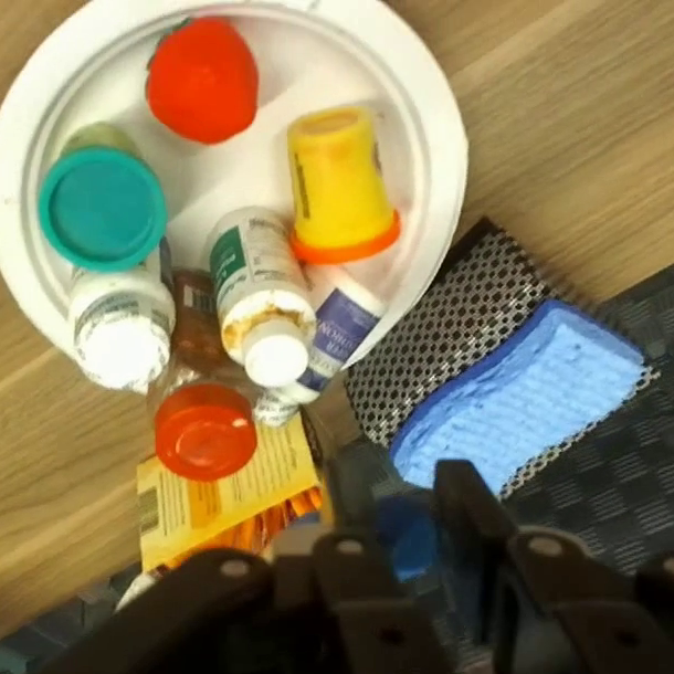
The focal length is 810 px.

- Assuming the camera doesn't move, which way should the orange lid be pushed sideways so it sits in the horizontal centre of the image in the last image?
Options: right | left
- right
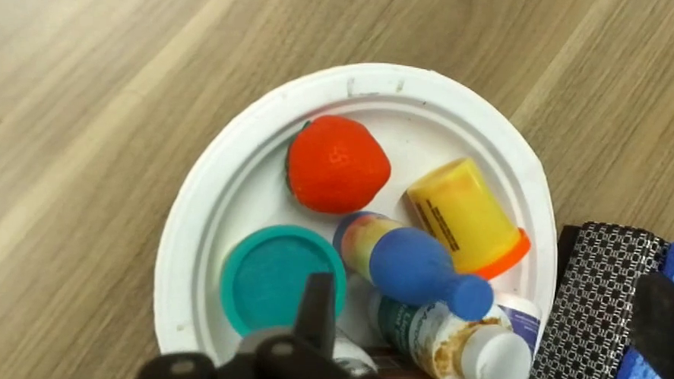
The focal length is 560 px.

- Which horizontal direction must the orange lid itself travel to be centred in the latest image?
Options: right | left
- left
